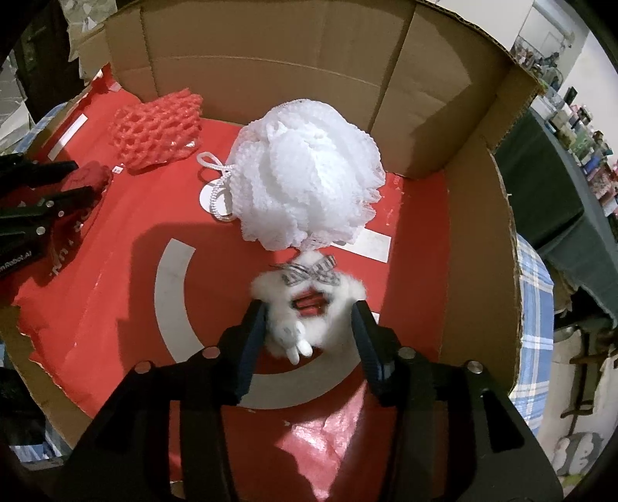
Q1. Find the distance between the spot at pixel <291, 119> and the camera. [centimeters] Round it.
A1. 10 cm

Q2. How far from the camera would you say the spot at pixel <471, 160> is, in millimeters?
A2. 124 mm

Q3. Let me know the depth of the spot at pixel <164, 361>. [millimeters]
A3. 106 mm

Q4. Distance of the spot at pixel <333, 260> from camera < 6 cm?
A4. No

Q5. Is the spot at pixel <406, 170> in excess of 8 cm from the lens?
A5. Yes

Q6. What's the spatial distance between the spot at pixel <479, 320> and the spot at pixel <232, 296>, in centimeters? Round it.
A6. 13 cm

